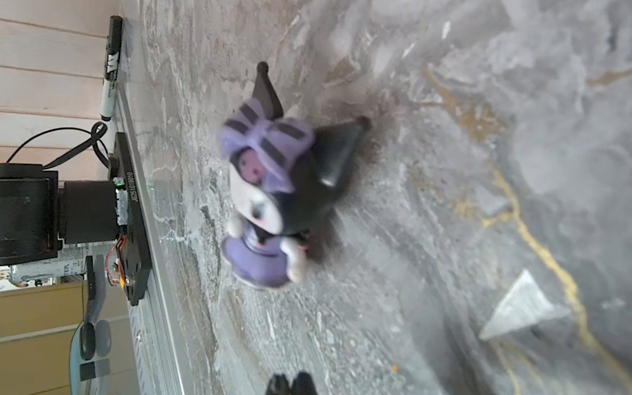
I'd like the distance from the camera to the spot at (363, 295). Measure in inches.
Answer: 4.9 inches.
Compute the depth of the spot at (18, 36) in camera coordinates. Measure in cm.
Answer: 55.4 centimetres from the camera.
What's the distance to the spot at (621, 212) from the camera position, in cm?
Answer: Around 7.0 centimetres.
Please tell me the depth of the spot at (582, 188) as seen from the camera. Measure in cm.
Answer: Roughly 7.5 centimetres.
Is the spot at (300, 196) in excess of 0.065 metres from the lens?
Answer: Yep.
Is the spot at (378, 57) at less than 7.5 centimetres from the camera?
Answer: Nope.
